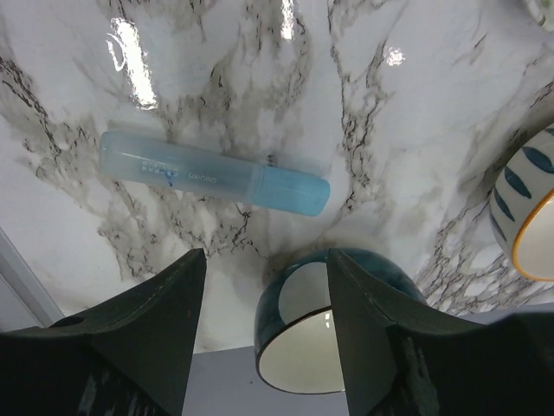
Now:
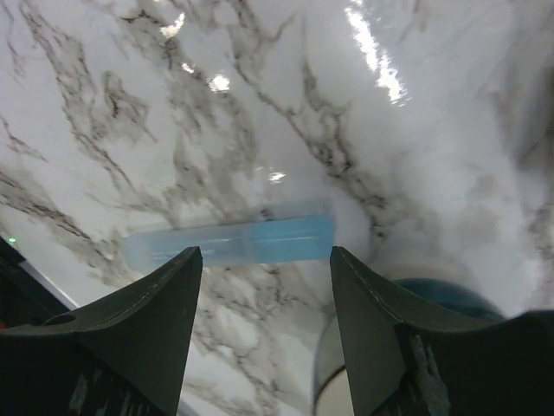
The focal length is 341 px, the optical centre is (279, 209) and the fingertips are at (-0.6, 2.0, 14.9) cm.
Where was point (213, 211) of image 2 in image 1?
[222, 138]
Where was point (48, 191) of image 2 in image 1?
[14, 31]
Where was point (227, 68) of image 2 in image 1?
[321, 6]
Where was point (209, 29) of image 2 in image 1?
out of view
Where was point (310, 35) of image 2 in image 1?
[402, 20]
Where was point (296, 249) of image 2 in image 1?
[293, 201]
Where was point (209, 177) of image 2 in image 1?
[238, 103]
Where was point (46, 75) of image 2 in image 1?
out of view
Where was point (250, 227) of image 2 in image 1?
[261, 169]
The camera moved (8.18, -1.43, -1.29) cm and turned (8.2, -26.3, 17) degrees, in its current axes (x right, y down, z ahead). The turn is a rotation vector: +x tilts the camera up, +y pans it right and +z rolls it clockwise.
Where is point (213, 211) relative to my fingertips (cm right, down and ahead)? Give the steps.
Same point in image 1: (222, 138)
Lens distortion: small
With the camera's turn undone = (222, 138) rotated by (-8.2, 26.3, -17) degrees = (368, 183)
Shift in x = 368 - 213 = 155 px
Pixels from centre = 368 - 279 = 89 px
Depth = (focal length · move right - pixels from centre · move ahead) / shift = (341 · 8.18 - 89 · (-1.29)) / 155 = (2789.38 - (-114.81)) / 155 = 2904.19 / 155 = 18.7 cm
Right of the camera = (x - centre x) · depth / focal length = (213 - 279) · 18.7 / 341 = -3.6 cm
Down from the camera = (y - centre y) · depth / focal length = (211 - 209) · 18.7 / 341 = 0.1 cm
Offset = (right, down, depth) - fingertips = (-3.6, 0.1, 18.7) - (-0.6, 2.0, 14.9) = (-3.0, -1.9, 3.8) cm
Between the fingers? no
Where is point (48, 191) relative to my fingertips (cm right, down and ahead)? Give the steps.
Same point in image 1: (14, 31)
Lens distortion: small
With the camera's turn undone = (14, 31) rotated by (-8.2, 26.3, -17) degrees = (191, 162)
Shift in x = 191 - 48 = 143 px
Pixels from centre = 191 - 279 = -88 px
Depth = (focal length · move right - pixels from centre · move ahead) / shift = (341 · 8.18 - (-88) · (-1.29)) / 143 = (2789.38 - 113.52) / 143 = 2675.86 / 143 = 18.7 cm
Right of the camera = (x - centre x) · depth / focal length = (48 - 279) · 18.7 / 341 = -12.7 cm
Down from the camera = (y - centre y) · depth / focal length = (191 - 209) · 18.7 / 341 = -1.0 cm
Offset = (right, down, depth) - fingertips = (-12.7, -1.0, 18.7) - (-0.6, 2.0, 14.9) = (-12.1, -3.0, 3.8) cm
Between the fingers? no
